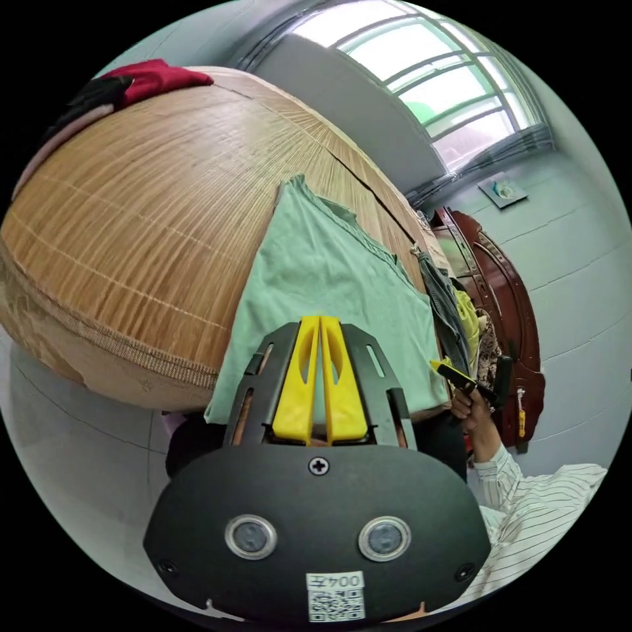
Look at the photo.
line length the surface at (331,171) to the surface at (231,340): 621 millimeters.
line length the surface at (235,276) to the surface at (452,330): 790 millimeters.
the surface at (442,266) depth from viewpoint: 1408 millimeters.
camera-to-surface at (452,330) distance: 646 millimeters.
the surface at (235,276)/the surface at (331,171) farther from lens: The surface at (331,171).
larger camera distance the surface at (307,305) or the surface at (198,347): The surface at (307,305).
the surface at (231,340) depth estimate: 147 millimeters.
